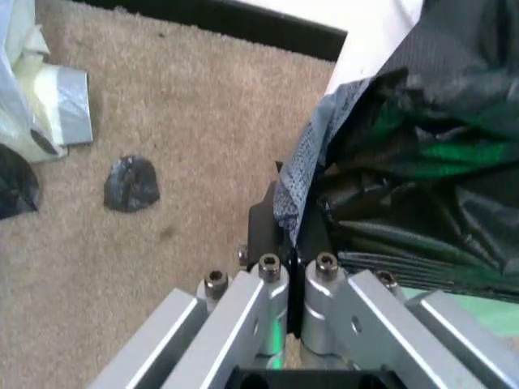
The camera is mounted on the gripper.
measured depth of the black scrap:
13 in
